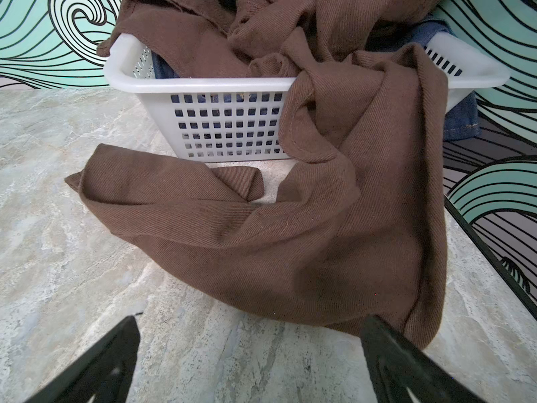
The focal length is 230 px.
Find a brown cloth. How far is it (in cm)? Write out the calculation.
Pixel: (329, 256)
Opposite edges: (79, 172), (441, 173)
Span in the image = sqrt((441 - 79)**2 + (173 - 172)**2) = 362 px
Real span ~ 29.3 cm
Distance = focal length * real span / span in the image = 230 * 29.3 / 362 = 18.6 cm
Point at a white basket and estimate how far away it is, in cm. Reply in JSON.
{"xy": [217, 118], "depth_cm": 20.3}
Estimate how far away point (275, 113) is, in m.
0.206
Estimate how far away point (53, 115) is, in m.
0.324
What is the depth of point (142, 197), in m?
0.199
